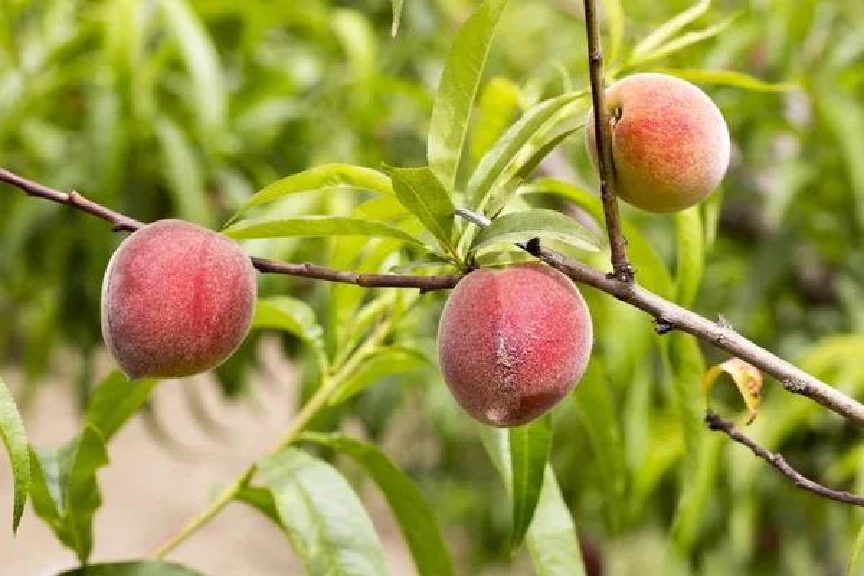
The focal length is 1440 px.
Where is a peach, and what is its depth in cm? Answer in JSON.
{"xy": [513, 343], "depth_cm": 55.6}
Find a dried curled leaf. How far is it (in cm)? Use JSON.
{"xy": [740, 380], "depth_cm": 63.4}
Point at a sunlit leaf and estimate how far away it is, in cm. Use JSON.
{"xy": [317, 228], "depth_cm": 61.0}
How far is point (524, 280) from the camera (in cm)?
56.6
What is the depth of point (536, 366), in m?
0.56
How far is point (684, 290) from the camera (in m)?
0.73
